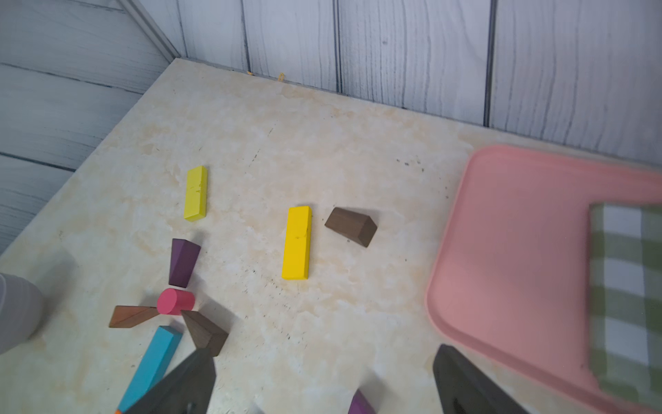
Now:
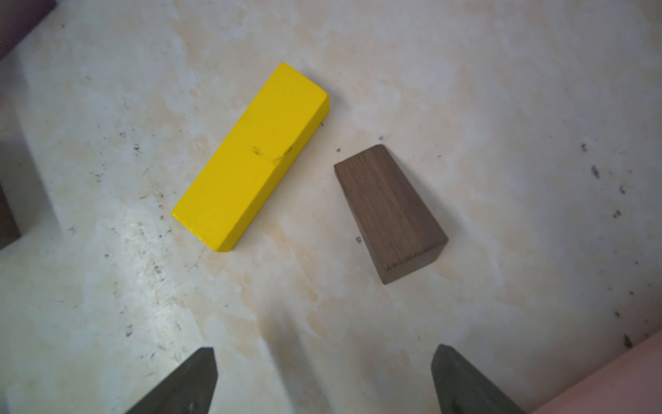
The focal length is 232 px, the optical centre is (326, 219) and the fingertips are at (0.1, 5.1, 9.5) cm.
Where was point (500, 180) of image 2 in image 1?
[380, 188]
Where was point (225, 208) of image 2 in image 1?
[298, 261]
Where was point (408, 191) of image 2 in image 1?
[351, 213]
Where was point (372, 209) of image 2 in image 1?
[344, 226]
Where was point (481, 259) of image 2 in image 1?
[391, 215]
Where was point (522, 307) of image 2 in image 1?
[416, 219]
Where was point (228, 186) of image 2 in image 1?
[295, 254]
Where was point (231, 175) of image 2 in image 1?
[294, 250]
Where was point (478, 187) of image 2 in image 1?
[374, 195]
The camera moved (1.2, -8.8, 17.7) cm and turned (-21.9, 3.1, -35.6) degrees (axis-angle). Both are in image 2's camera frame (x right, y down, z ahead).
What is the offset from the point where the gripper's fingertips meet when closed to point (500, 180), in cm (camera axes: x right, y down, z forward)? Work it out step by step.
In image 1: (380, 188)
Lens distortion: small
Without the rotation = (380, 188) rotated by (21.9, -3.1, 35.6) degrees = (409, 135)
Disparity in x = 409 − 500 = -91 px
Pixels from centre = 409 − 326 = 83 px
Depth = (focal length × move right − pixels from centre × move ahead) ÷ disparity = (232 × 1.2 − 83 × 17.7) ÷ (-91) = (278.4 − 1469.1) ÷ (-91) = -1190.7 ÷ (-91) = 13.1 cm
Right of the camera = (x − centre x) × depth ÷ focal length = (500 − 326) × 13.1 ÷ 232 = 9.8 cm
Down from the camera = (y − centre y) × depth ÷ focal length = (180 − 219) × 13.1 ÷ 232 = -2.2 cm
From the fingertips = (right, down, depth) − fingertips = (9.8, -2.2, 13.1) − (0.1, 5.1, 9.5) = (9.7, -7.3, 3.6) cm
Between the fingers? no
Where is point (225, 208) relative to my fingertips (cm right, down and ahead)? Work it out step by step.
In image 1: (298, 261)
Lens distortion: small, but non-square pixels can throw off triangulation
Depth ≈ 11.7 cm
Right of the camera = (x − centre x) × depth ÷ focal length = (225 − 326) × 11.7 ÷ 232 = -5.1 cm
Down from the camera = (y − centre y) × depth ÷ focal length = (208 − 219) × 11.7 ÷ 232 = -0.6 cm
From the fingertips = (right, down, depth) − fingertips = (-5.1, -0.6, 11.7) − (0.1, 5.1, 9.5) = (-5.2, -5.7, 2.2) cm
Between the fingers? no
